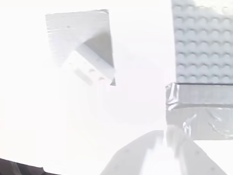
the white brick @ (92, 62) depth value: 17.8 cm
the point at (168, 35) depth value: 17.3 cm
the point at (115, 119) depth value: 21.0 cm
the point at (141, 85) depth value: 19.3 cm
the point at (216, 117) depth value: 18.9 cm
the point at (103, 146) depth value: 22.4 cm
